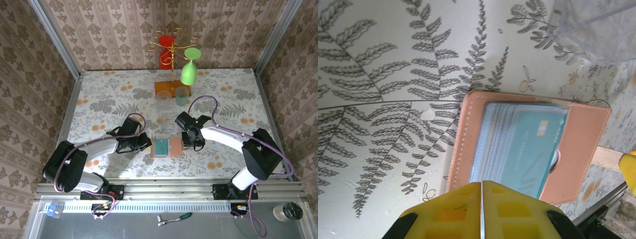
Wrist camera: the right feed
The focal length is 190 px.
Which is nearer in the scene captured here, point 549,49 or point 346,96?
point 346,96

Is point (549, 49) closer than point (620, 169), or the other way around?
point (549, 49)

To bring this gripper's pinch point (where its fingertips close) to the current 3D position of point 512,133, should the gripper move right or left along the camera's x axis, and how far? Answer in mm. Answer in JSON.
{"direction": "right", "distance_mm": 18}

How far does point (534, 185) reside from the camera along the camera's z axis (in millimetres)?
145

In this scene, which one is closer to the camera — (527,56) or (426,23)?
(426,23)

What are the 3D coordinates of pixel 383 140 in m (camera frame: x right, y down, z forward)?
(-0.041, 0.009, 0.083)

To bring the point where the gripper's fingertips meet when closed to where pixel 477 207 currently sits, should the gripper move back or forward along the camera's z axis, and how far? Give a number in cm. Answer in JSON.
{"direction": "back", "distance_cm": 2.7}

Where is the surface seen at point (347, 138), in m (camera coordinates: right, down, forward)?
(-0.050, 0.007, 0.074)

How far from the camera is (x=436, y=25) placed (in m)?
0.080

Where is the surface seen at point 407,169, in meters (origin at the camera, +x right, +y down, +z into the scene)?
(-0.035, 0.024, 0.095)

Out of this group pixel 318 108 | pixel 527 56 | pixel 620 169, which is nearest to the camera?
pixel 318 108

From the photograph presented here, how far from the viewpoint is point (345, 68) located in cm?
6.6

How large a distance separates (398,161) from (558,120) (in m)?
0.103

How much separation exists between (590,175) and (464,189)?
0.292 m

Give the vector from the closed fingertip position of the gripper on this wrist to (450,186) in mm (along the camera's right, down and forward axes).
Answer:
(-18, 4, 18)

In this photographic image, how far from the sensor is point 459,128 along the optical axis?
102mm

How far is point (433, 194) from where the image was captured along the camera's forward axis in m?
0.111

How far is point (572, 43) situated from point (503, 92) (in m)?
0.072

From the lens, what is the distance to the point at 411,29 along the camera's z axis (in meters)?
0.075

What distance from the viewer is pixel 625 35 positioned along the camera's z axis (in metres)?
0.201

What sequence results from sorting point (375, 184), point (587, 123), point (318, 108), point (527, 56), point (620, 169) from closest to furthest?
point (318, 108)
point (375, 184)
point (527, 56)
point (587, 123)
point (620, 169)

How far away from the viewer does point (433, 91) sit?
3.52 inches

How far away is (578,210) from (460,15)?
1.226 ft

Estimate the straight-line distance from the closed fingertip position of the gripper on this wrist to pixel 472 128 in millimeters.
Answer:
32

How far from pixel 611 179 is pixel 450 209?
0.473m

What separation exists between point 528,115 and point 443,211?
2.77 inches

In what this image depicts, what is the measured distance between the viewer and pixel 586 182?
300mm
